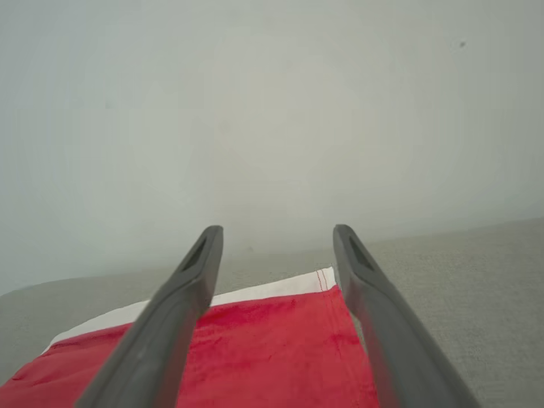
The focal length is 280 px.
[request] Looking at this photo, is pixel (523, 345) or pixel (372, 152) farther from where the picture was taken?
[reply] pixel (372, 152)
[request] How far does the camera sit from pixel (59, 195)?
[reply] about 59.4cm
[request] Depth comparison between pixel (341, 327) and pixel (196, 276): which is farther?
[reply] pixel (341, 327)
